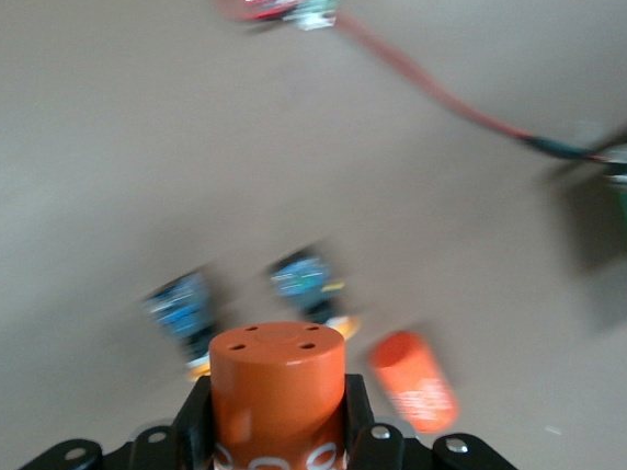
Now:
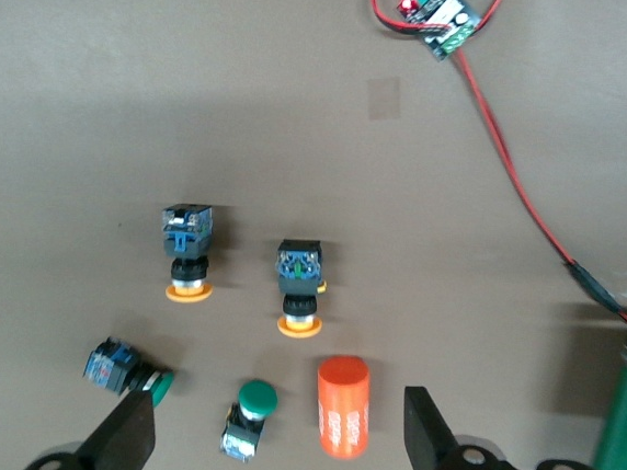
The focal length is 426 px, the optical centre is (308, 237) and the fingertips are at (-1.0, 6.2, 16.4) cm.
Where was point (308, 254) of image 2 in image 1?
[304, 261]
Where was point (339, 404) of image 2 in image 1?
[408, 382]
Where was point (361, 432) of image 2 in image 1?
[445, 394]
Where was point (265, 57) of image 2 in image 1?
[164, 111]
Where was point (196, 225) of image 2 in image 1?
[191, 295]
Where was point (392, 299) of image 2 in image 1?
[399, 259]
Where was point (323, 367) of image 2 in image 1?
[375, 358]
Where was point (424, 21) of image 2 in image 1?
[283, 1]
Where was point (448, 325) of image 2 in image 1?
[459, 253]
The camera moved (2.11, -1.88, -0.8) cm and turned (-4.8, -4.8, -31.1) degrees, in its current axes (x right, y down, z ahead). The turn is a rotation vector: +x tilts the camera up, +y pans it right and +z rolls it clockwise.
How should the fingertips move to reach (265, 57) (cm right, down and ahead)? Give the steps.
Same point in image 1: (164, 111)
Lens distortion: small
Corrected for the turn = (164, 111) rotated by (4.8, 4.8, 31.1) degrees = (293, 27)
Disparity in y = 27 - 57 = -30 px
Pixels from centre = 27 - 237 = -210 px
Depth = (focal length × move down - pixels from centre × move ahead) / disparity = (426 × (-1.88) - (-210) × (-0.8)) / (-30) = (-800.88 - 168) / (-30) = -968.88 / (-30) = 32.3 cm
Right of the camera = (x - centre x) × depth / focal length = (265 - 308) × 32.3 / 426 = -3.3 cm
Down from the camera = (y - centre y) × depth / focal length = (57 - 237) × 32.3 / 426 = -13.6 cm
Offset = (right, down, depth) - fingertips = (-3.3, -13.6, 32.3) - (-1.0, 6.2, 16.4) = (-2.3, -19.8, 15.9) cm
If I closed now, would that point be between the fingertips? no
